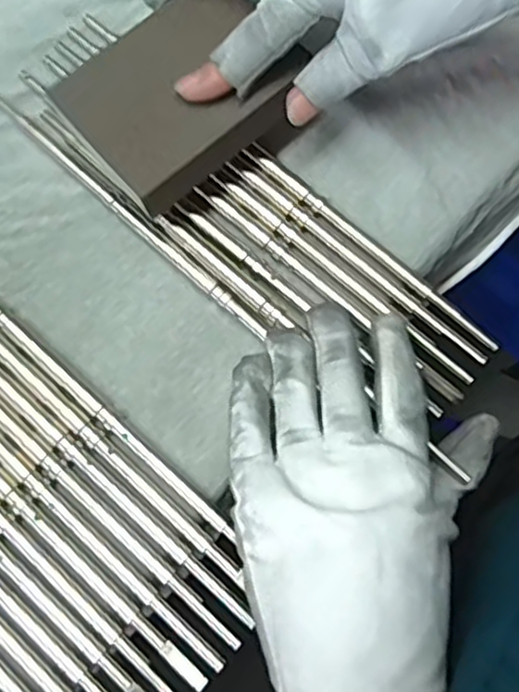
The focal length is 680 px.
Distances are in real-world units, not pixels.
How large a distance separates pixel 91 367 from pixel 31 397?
0.028 m

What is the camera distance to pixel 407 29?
0.249 metres

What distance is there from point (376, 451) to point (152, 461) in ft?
0.329

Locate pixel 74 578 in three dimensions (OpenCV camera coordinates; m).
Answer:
(-0.077, 0.095, 0.295)

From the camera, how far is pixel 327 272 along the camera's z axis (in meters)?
0.315

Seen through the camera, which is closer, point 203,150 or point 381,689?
point 381,689

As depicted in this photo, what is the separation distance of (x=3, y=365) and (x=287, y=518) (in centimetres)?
14.8

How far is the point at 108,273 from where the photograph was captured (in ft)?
1.065

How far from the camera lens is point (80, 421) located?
305mm

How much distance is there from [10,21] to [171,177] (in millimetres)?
158

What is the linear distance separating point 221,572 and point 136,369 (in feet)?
0.309

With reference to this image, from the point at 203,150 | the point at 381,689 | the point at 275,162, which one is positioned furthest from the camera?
the point at 275,162

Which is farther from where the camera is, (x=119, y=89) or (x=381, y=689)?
(x=119, y=89)

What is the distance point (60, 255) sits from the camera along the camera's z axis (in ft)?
1.072

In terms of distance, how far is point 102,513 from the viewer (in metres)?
0.299

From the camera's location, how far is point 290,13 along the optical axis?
25.2 cm

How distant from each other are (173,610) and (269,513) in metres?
0.071

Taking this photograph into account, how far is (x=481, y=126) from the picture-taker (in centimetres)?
33.2

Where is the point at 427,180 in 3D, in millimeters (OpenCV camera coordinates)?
(81, -80, 324)

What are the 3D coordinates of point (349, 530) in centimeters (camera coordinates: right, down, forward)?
(3.1, 6.4, 24.6)

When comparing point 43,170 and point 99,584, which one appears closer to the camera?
point 99,584

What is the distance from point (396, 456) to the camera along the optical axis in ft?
0.853

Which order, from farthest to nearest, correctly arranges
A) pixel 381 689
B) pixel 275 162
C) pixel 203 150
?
pixel 275 162 > pixel 203 150 > pixel 381 689
